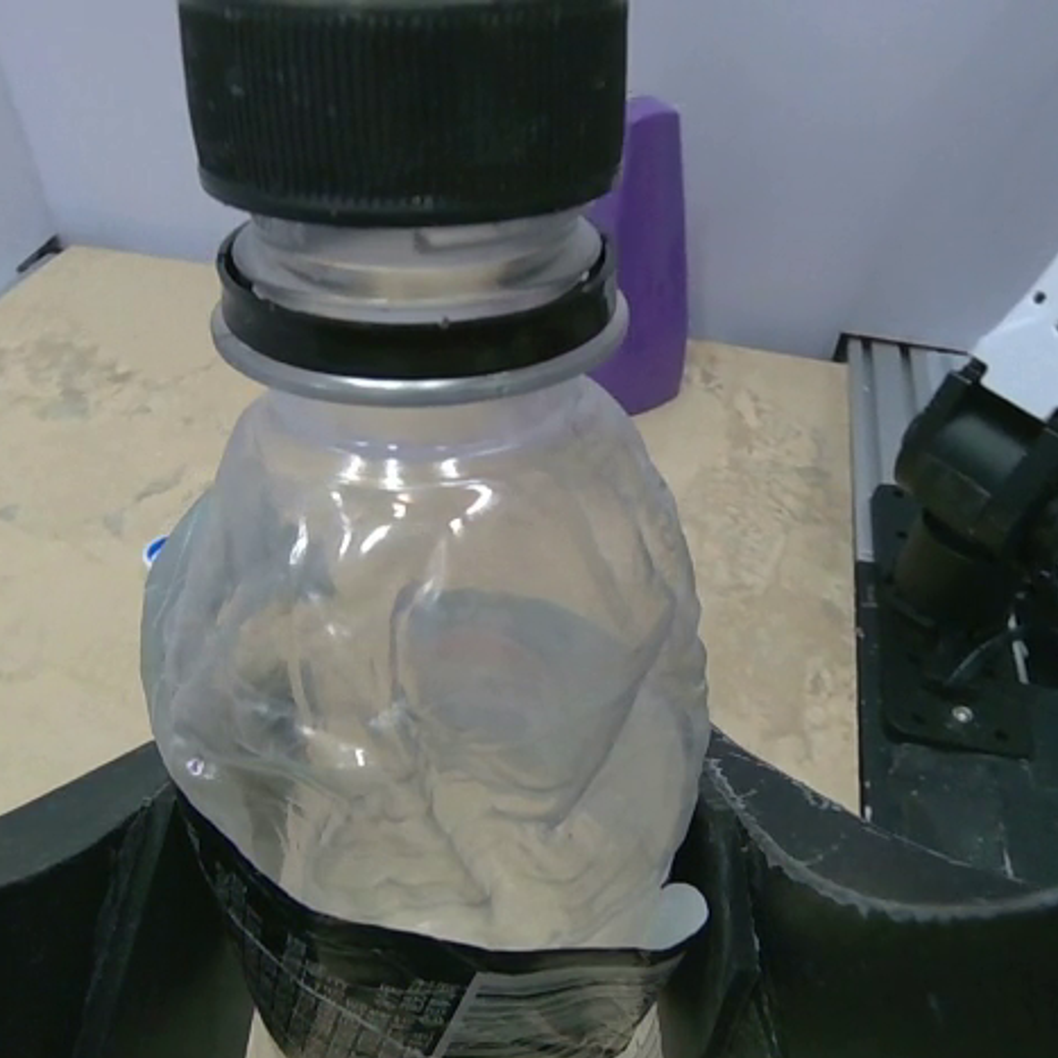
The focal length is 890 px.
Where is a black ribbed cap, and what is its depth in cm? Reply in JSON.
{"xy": [338, 112], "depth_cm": 5.2}
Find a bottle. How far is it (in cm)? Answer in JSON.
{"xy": [422, 646], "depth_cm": 6.8}
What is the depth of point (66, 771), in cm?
42.3
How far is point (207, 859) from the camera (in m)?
0.085
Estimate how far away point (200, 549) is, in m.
0.081
